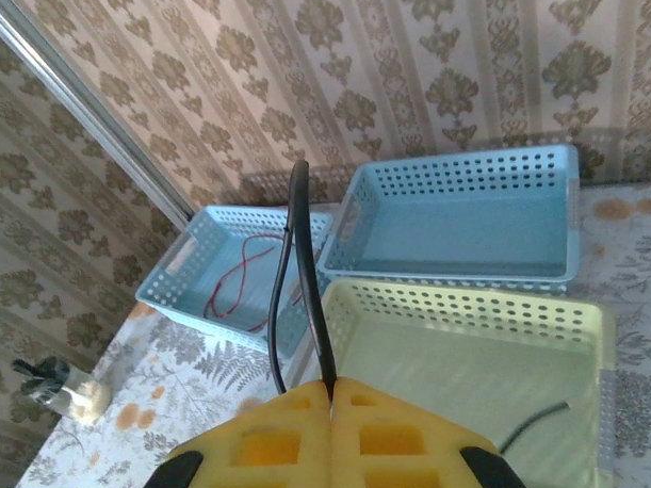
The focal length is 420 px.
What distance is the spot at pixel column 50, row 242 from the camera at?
730 mm

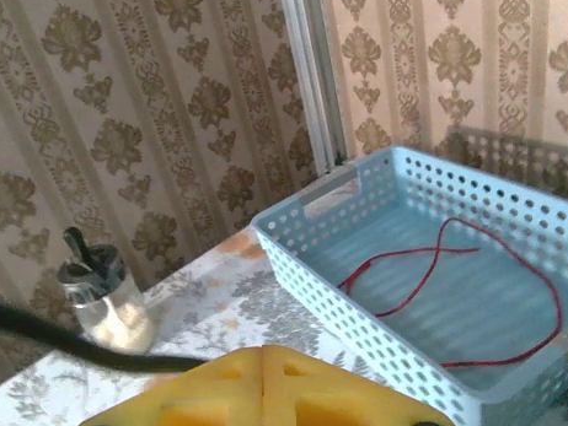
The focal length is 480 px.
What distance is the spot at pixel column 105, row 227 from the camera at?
598 mm

